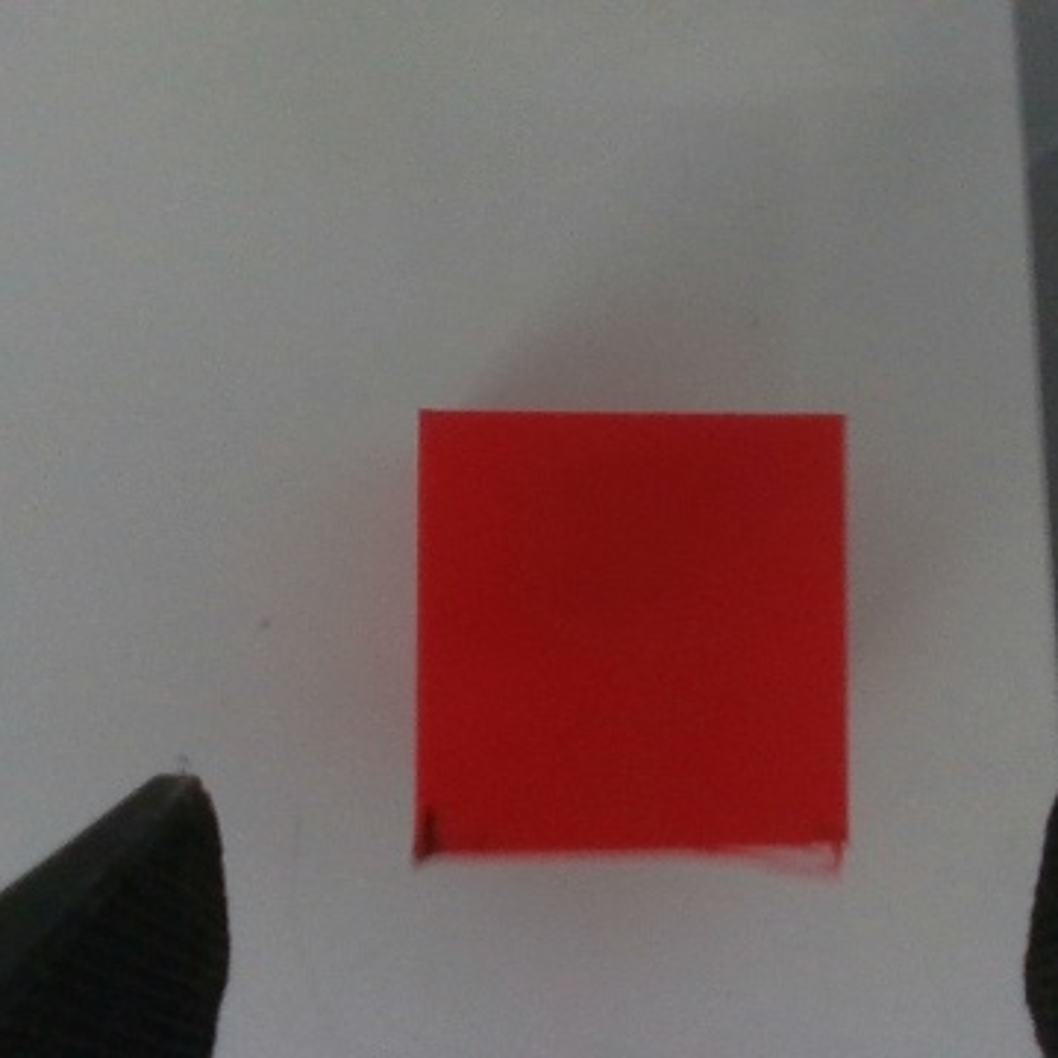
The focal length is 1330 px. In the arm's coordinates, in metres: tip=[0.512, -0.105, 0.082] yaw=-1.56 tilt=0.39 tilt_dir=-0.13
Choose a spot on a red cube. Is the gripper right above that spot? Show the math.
Red cube: at (636, 630)
Where the gripper would land: (595, 807)
Error right in the picture ≈ 0.005 m
Error up in the picture ≈ 0.020 m
Picture right, in the arm's axes = (cos(yaw), sin(yaw)) = (cos(-1.56), sin(-1.56)) = (0.011, -1.000)
Picture up, in the arm's axes = (-sin(yaw), cos(yaw)) = (1.000, 0.011)
Move = error right × picture right + error up × picture up = 0.005 × (0.011, -1.000) + 0.020 × (1.000, 0.011) = (0.020, -0.005) m
Target = tip + move = (0.512, -0.105) + (0.020, -0.005) = (0.532, -0.110) m
Distance to move = √(0.020² + (-0.005)²) = 0.021 m
Lined up (within 0.02 m)? 0.021 ≥ 0.02, so no
